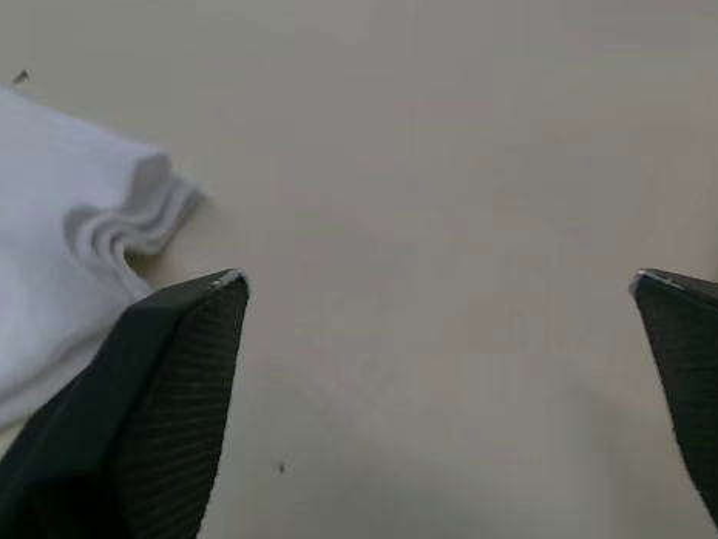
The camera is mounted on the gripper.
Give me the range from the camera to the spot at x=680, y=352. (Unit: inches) 3.4 in.
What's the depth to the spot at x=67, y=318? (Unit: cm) 13.3 cm.
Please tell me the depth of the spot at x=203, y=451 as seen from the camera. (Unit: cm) 8.4 cm.
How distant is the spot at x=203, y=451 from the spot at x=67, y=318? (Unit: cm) 6.5 cm.
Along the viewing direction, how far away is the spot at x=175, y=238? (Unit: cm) 17.7 cm.
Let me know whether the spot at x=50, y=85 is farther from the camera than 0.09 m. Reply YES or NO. YES.
